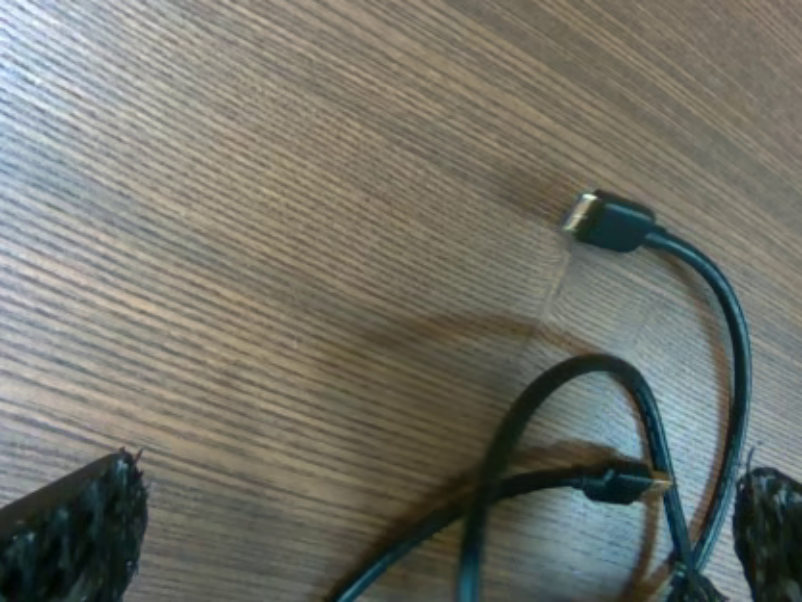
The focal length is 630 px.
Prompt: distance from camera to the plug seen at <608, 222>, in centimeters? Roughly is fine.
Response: 19 cm.

